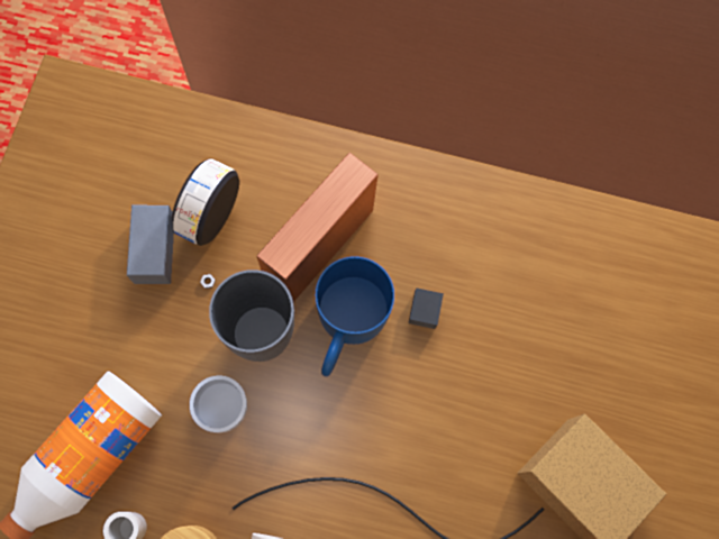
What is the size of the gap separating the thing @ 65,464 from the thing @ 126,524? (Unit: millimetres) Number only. 28
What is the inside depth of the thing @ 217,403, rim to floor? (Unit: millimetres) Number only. 22
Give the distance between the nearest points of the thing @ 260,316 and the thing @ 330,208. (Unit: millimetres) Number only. 5
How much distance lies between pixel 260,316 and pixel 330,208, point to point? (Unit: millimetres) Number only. 150
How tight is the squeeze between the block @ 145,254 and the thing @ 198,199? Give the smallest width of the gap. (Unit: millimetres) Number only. 7
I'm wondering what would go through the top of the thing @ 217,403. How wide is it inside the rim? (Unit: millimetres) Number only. 48
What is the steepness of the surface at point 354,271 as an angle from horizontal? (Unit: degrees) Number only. 87
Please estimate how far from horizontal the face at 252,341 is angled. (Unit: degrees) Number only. 0
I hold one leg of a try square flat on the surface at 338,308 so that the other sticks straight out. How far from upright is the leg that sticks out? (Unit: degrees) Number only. 0
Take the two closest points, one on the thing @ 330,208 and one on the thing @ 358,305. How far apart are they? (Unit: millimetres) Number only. 15
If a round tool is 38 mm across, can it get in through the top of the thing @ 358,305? Yes.
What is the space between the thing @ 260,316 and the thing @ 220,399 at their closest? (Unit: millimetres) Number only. 23
